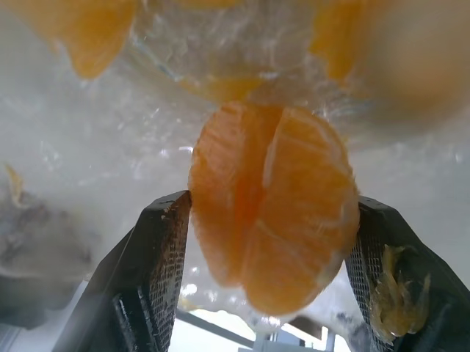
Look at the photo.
open gripper how much for the orange segments located at 275,205 (cm)? -> The true width of the orange segments located at 275,205 is 5.1 cm.
Work out how far the orange segments located at 275,205 is from the camera's viewpoint. [cm] -> The range from the camera to the orange segments located at 275,205 is 7.8 cm.
